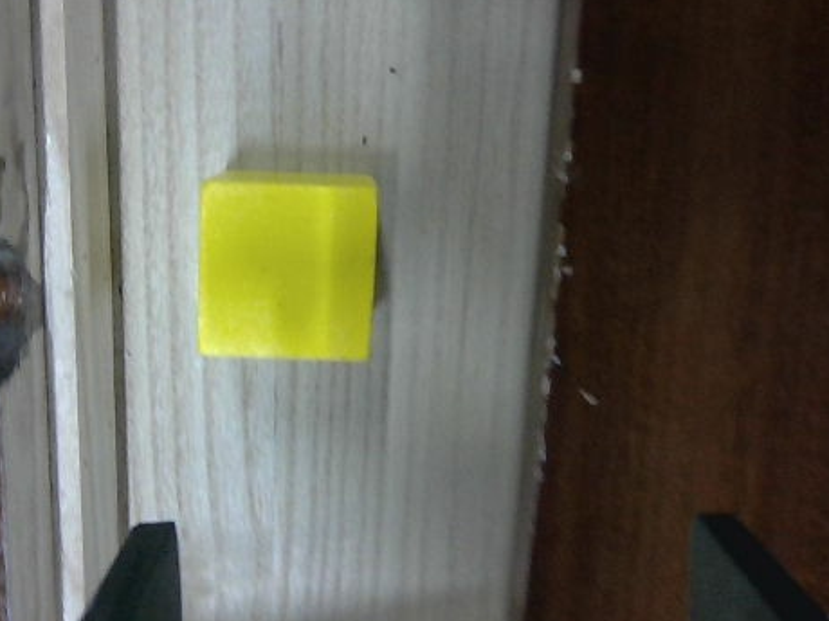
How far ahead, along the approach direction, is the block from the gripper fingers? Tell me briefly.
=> Looks like 3in.
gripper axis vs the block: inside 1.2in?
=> no
